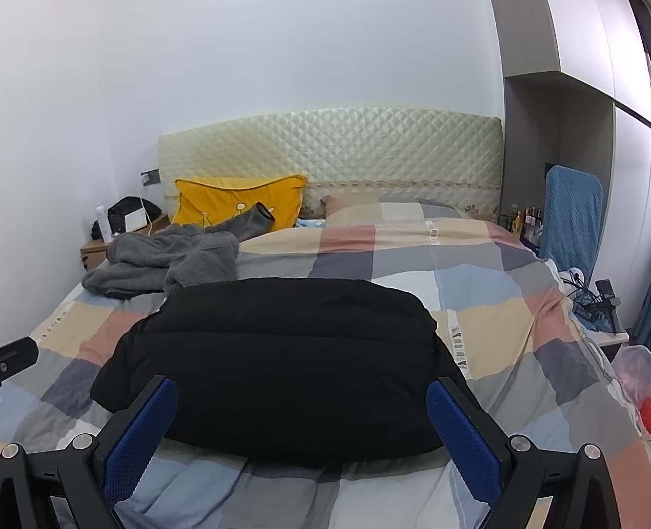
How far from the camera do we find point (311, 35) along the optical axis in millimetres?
1128

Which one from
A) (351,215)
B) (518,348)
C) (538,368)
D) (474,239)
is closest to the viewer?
(538,368)

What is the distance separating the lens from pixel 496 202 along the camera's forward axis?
1.29 meters

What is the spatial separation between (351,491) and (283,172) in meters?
1.28

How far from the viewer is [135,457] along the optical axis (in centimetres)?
6.2

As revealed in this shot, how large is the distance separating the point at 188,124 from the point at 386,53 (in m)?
1.06

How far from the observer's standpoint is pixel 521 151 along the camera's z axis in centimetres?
118.6

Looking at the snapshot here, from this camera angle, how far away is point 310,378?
1.129ft

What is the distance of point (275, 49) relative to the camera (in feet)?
3.83

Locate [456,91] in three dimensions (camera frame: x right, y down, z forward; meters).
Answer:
(0.645, -0.845, 1.179)

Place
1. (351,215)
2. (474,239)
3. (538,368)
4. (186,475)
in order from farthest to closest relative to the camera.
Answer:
(351,215), (474,239), (538,368), (186,475)

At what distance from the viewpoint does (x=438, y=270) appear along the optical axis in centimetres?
80.4

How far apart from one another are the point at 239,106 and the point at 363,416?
1451mm

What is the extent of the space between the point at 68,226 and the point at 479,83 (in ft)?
7.35

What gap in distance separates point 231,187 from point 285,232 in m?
0.46

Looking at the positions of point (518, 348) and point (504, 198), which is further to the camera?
point (504, 198)

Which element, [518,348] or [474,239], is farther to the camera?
[474,239]

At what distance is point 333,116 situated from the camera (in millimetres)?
1230

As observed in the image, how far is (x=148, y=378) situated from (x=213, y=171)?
121.9 centimetres

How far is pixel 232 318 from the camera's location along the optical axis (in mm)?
438

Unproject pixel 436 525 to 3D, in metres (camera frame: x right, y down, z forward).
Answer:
(0.147, 0.310, 0.242)

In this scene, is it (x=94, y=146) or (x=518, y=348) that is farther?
(x=94, y=146)

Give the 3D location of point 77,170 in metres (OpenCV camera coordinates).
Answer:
(-1.363, -0.575, 1.192)
